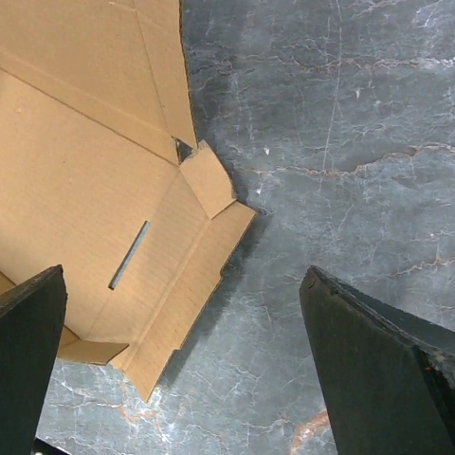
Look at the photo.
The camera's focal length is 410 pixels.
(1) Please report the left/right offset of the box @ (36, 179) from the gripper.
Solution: 10.5 centimetres to the left
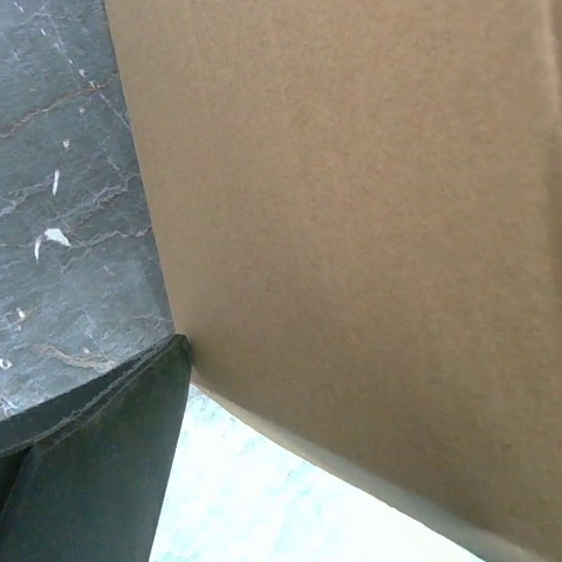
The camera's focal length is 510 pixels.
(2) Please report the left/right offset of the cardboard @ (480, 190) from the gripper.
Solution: 2.2 centimetres to the right
